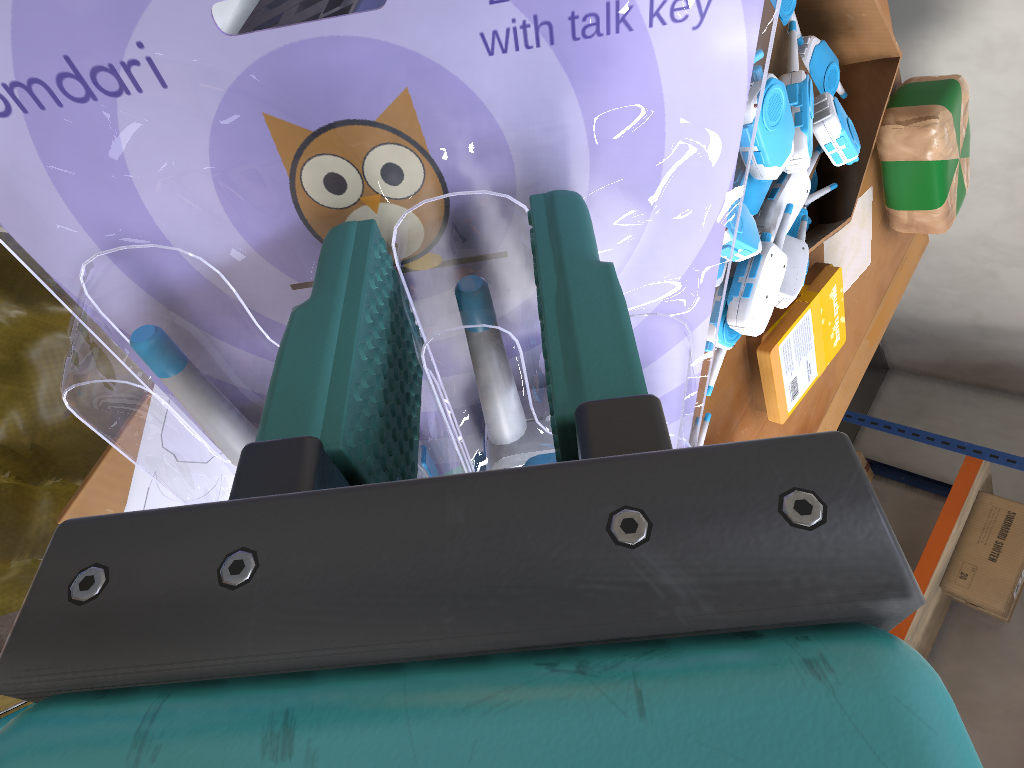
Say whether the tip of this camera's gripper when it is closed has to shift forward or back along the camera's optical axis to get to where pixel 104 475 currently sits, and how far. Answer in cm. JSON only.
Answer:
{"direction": "forward", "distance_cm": 24.7}

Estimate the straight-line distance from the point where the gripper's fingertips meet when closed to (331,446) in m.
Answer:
0.057

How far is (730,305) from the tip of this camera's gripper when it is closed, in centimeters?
51.7

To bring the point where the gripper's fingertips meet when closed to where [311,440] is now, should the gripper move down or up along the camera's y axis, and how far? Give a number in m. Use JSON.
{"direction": "down", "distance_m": 0.031}

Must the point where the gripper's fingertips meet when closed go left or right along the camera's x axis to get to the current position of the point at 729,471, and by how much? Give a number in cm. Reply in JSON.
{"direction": "right", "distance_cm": 3.3}

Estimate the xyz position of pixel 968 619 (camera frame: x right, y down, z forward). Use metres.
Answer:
(1.426, 0.735, 1.866)

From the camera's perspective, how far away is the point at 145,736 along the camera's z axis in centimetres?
5.6

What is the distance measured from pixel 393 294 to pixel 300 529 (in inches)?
2.52

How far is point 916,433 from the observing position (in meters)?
1.775

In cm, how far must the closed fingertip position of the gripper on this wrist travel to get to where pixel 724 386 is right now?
78.7

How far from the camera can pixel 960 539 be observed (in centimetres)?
168.8

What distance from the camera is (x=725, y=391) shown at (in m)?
0.857

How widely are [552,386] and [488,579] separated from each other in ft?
0.103

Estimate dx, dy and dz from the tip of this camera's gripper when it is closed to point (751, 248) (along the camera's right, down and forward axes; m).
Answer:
(0.225, -0.099, 0.410)

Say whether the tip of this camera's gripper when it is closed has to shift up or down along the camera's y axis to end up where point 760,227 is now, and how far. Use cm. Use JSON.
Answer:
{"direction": "up", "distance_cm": 14.0}

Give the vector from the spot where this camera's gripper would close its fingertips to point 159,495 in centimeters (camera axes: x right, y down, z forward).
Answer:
(-22.6, 9.7, 27.0)

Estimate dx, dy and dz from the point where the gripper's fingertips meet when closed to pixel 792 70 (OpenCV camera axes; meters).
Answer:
(0.282, -0.283, 0.453)

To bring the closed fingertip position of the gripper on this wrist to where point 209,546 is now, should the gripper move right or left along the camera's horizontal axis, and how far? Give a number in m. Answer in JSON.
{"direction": "left", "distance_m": 0.026}

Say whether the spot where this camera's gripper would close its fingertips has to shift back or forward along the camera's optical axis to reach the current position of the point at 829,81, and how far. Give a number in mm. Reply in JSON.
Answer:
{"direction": "forward", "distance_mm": 576}

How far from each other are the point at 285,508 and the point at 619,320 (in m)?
0.053
